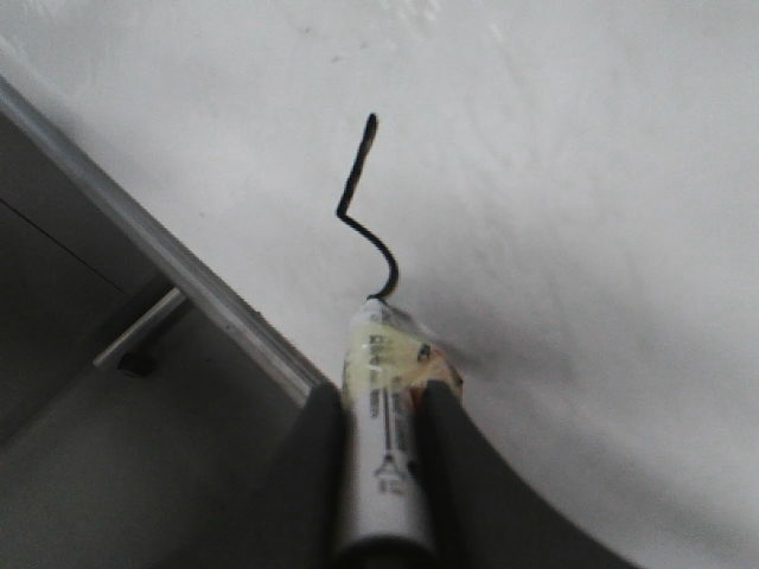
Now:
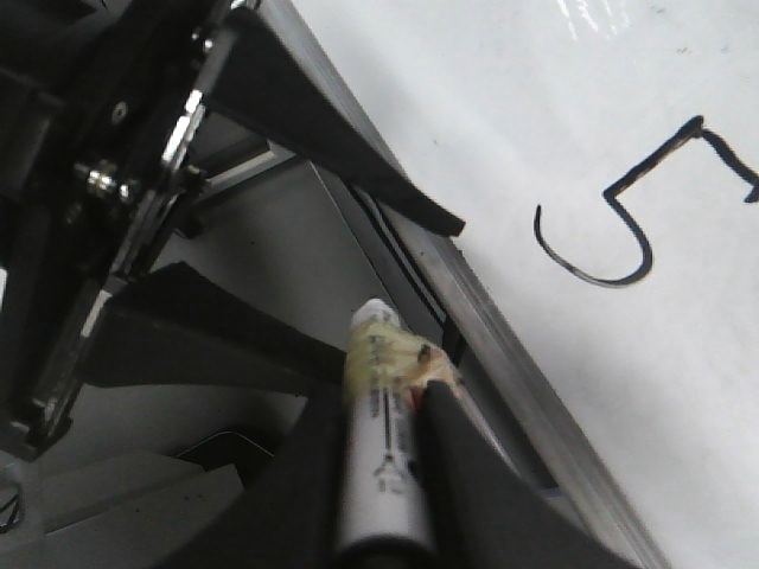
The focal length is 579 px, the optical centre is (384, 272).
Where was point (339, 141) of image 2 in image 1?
moved
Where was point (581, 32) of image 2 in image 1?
[262, 73]
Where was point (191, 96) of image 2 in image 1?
moved
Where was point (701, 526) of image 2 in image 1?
hidden
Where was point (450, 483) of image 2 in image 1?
on the gripper
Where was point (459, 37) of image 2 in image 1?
[181, 113]
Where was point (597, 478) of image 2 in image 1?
hidden
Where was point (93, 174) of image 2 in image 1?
out of view
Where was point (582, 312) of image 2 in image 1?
hidden
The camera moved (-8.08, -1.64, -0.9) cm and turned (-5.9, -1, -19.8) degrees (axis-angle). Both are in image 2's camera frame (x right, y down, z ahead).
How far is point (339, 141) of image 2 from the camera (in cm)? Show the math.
In image 1: it moved, so can't triangulate
Estimated depth: about 15.3 cm
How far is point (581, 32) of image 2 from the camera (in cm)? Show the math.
In image 1: (262, 73)
Lens distortion: small
Corrected for the turn = (262, 73) rotated by (5.9, 1, 19.8) degrees = (355, -24)
Shift in x = 355 - 581 = -226 px
Pixels from centre = 355 - 384 = -29 px
Depth = (focal length * move right - pixels from centre * move ahead) / shift = (579 * (-8.08) - (-29) * (-0.9)) / (-226) = (-4678.32 - 26.1) / (-226) = -4704.42 / (-226) = 20.8 cm
